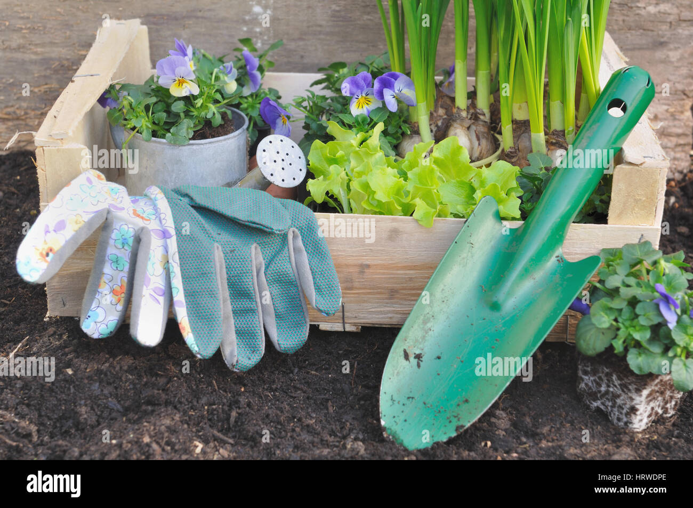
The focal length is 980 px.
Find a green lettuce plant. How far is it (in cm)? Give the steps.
Position in the image: (405, 177)
Opposite edges: (309, 167), (520, 192)
Size in the image = √((520 − 309)² + (192 − 167)²) = 212 px
Real size ≈ 15.5 cm
Distance = focal length × real size / size in the image = 980 × 15.5 / 212 = 71.7 cm
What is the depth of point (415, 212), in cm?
68.4
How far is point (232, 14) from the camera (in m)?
0.922
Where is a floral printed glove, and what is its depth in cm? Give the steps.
Position in the image: (113, 256)
Opposite edges: (58, 193), (162, 336)
Size in the image = √((162 − 58)² + (336 − 193)²) = 177 px
Real size ≈ 11.4 cm
Distance = focal length × real size / size in the image = 980 × 11.4 / 177 = 63.1 cm
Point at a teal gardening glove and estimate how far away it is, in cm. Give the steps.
Position in the image: (244, 270)
Opposite edges: (184, 187), (300, 346)
Size in the image = √((300 − 184)² + (346 − 187)²) = 197 px
Real size ≈ 13.3 cm
Distance = focal length × real size / size in the image = 980 × 13.3 / 197 = 66.2 cm
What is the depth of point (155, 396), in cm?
65.5
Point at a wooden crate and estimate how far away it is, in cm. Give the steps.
Position in the image: (360, 257)
Opposite edges: (40, 155), (656, 242)
Size in the image = √((656 − 40)² + (242 − 155)²) = 622 px
Real size ≈ 44.8 cm
Distance = focal length × real size / size in the image = 980 × 44.8 / 622 = 70.6 cm
